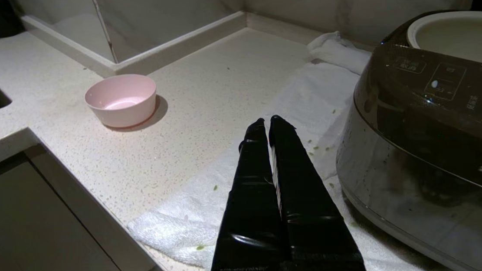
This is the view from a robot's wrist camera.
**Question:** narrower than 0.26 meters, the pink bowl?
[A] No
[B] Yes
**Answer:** [B]

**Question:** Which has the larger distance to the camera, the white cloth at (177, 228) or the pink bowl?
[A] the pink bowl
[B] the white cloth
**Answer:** [A]

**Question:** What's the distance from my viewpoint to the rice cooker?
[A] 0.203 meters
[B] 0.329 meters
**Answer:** [A]

